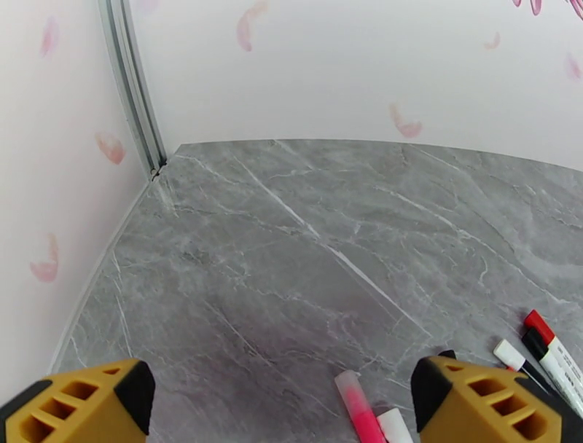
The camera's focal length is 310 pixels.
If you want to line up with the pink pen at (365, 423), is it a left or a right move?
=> That's right.
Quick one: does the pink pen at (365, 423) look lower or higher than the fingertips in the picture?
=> The pink pen at (365, 423) is lower in the picture.
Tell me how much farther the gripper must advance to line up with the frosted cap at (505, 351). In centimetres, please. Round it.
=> About 5 cm along the axis.
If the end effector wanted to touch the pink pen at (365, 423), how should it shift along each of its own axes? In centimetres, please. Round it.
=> Move the gripper 5 cm right, 11 cm down and 3 cm forward.
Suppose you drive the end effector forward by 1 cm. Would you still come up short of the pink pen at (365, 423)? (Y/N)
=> Y
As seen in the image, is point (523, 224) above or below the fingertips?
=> In the image, point (523, 224) is above the fingertips.
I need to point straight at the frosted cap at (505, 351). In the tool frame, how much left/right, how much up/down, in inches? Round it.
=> Go 7 in right and 3 in down.
